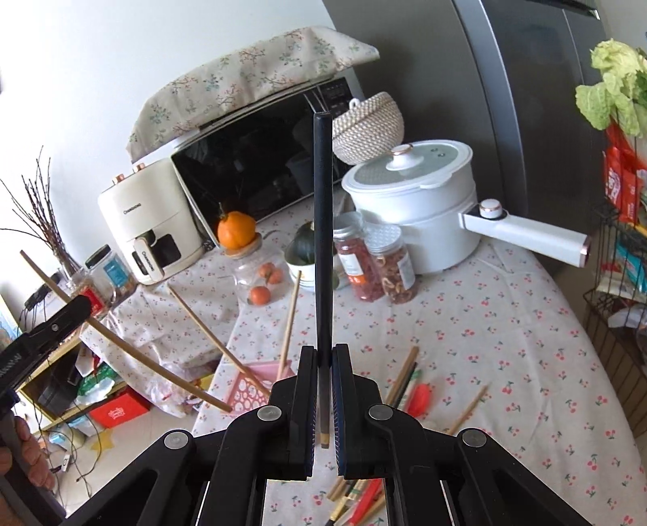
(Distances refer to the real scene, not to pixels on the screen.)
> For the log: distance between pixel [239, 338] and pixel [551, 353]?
0.538 meters.
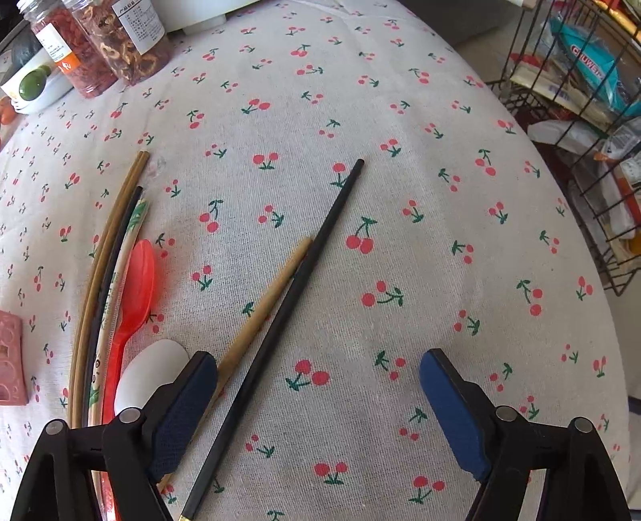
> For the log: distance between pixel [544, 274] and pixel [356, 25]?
0.231 meters.
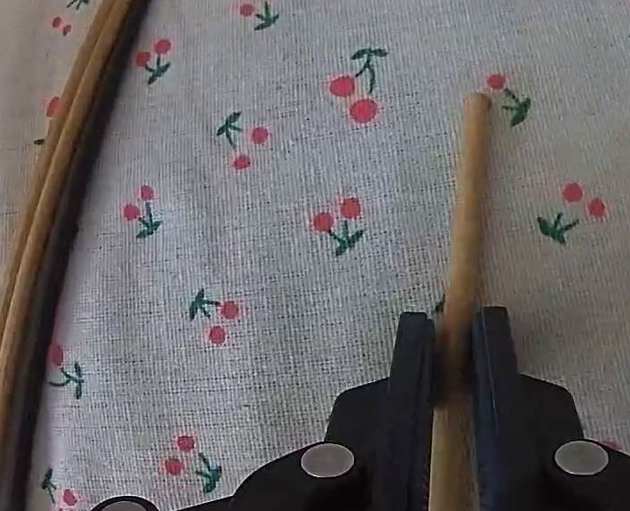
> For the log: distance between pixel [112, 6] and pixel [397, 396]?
0.125 meters.
